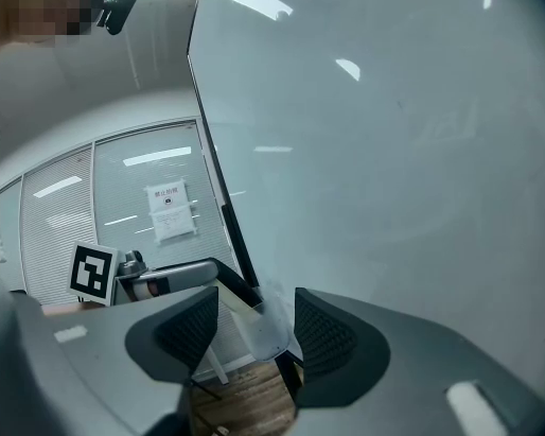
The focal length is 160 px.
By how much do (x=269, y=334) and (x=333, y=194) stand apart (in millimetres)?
206

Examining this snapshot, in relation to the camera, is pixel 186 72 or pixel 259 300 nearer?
pixel 259 300

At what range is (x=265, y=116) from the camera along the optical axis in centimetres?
15.2

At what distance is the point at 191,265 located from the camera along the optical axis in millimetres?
168

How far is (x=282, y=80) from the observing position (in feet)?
0.384

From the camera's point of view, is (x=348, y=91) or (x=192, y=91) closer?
(x=348, y=91)

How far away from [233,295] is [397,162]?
0.698 ft

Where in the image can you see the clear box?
(273, 336)

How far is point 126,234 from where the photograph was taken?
0.964 m

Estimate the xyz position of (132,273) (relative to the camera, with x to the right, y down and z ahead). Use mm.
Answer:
(-163, 67, 142)

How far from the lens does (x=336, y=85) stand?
85 millimetres

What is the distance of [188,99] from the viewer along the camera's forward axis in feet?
4.491

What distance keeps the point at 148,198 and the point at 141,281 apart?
1285 mm

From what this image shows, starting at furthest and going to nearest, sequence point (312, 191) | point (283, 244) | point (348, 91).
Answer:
point (283, 244) > point (312, 191) > point (348, 91)

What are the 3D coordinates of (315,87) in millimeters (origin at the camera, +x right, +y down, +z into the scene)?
(34, -95, 97)

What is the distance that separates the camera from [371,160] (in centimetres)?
8.7

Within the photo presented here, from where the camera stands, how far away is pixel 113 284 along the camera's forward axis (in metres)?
0.116

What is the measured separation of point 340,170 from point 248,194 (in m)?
0.151
